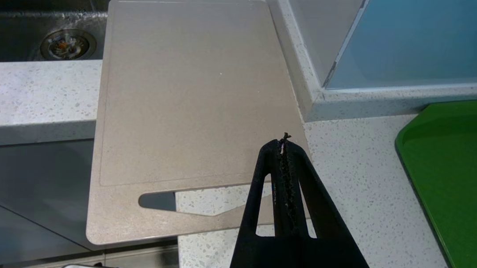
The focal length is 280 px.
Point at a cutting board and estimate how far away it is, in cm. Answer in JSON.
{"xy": [197, 103], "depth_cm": 35.6}
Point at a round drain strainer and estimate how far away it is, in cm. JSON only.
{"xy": [69, 44], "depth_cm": 63.7}
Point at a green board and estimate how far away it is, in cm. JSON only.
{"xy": [467, 144], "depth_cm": 39.6}
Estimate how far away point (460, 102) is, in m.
0.400
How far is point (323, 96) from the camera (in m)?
0.345
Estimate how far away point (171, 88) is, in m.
0.360
